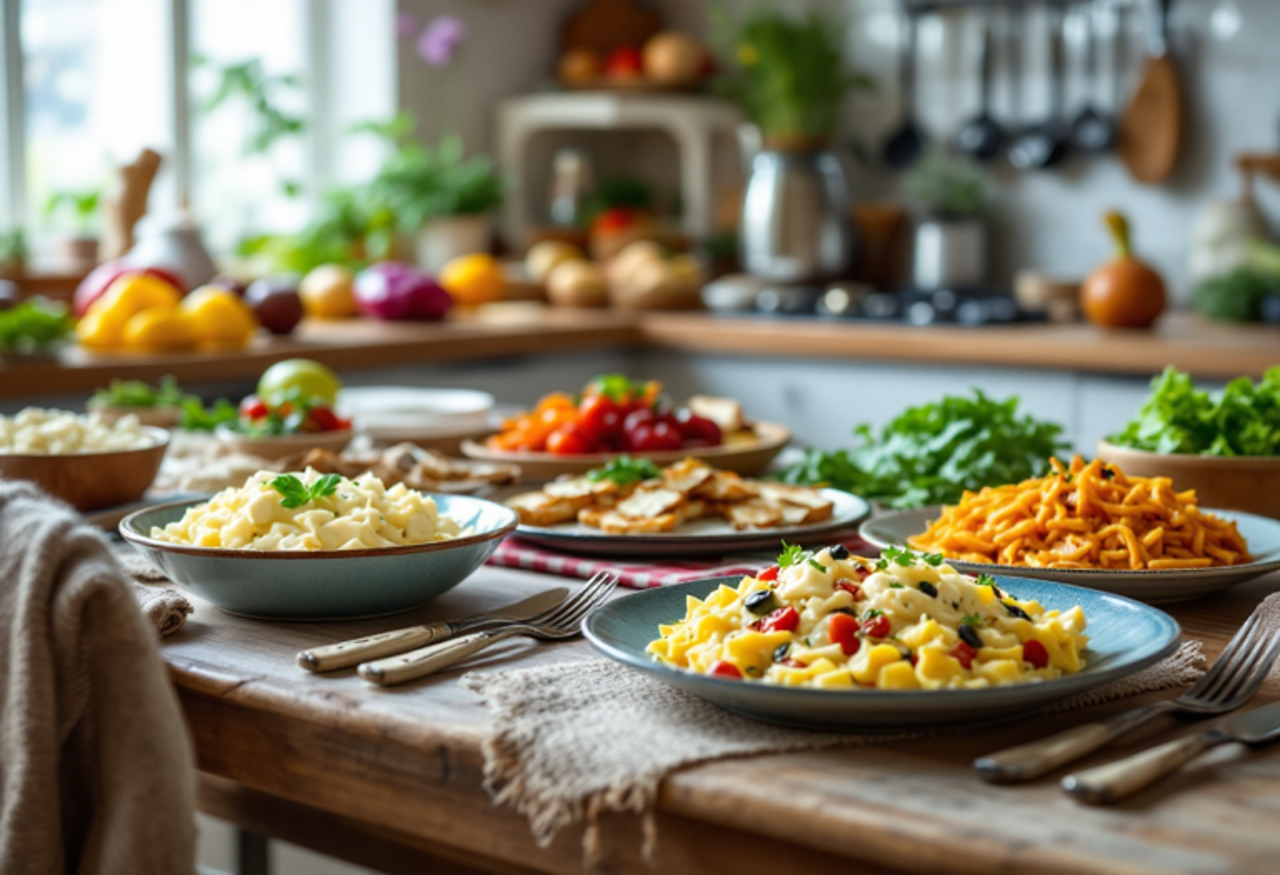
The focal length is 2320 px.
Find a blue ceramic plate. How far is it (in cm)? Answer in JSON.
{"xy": [799, 707], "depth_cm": 110.1}
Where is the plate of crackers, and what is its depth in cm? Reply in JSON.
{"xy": [677, 510], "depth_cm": 154.8}
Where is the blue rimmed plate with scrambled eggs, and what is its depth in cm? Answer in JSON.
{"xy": [880, 642], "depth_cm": 113.0}
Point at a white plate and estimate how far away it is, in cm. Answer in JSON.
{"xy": [695, 535], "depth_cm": 149.7}
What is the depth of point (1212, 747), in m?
1.10
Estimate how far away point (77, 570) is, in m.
1.16
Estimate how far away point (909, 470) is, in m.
1.72
